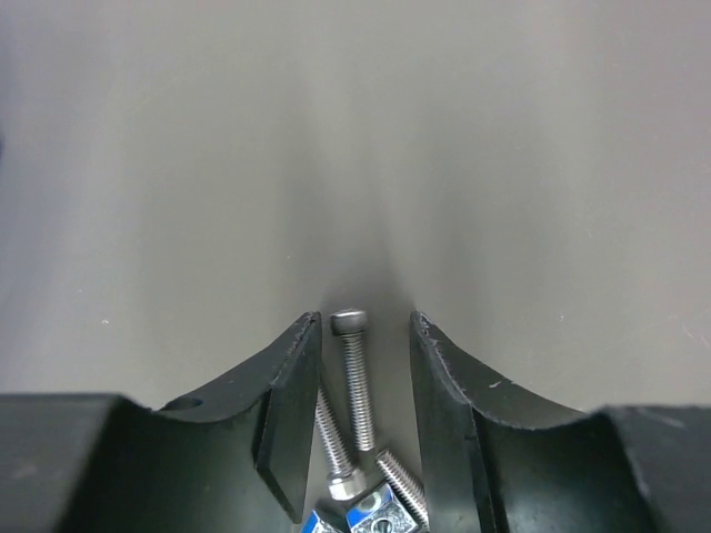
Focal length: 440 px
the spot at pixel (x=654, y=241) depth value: 15 cm
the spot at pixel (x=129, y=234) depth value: 16 cm
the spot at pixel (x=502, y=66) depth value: 15 cm
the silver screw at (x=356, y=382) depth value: 15 cm
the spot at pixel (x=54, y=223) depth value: 17 cm
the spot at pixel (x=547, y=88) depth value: 15 cm
